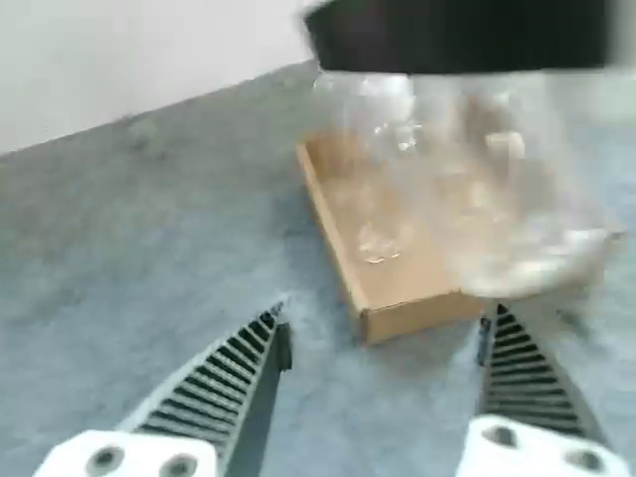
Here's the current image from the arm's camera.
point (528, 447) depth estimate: 7.2 cm
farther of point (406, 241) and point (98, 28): point (98, 28)
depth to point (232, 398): 9.1 cm
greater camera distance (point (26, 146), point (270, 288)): point (26, 146)
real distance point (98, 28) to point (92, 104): 7.3 cm
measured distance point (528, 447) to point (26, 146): 47.9 cm
